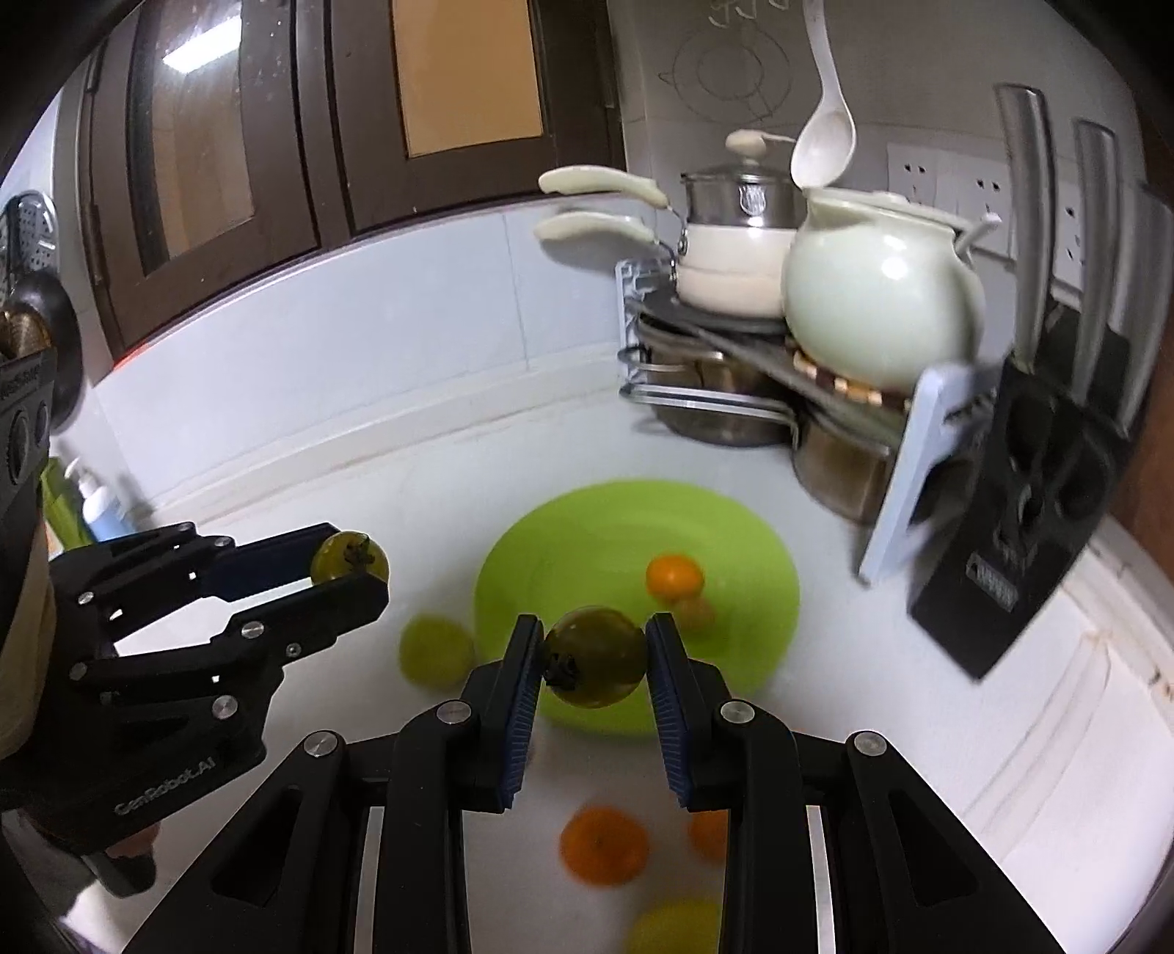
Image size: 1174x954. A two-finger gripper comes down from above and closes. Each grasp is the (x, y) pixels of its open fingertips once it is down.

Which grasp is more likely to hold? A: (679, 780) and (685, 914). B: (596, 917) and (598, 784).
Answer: B

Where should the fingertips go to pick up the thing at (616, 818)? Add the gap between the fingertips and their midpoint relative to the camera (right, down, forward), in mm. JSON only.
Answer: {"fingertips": [[550, 878], [660, 820]], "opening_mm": 63, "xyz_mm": [6, 169, 174]}

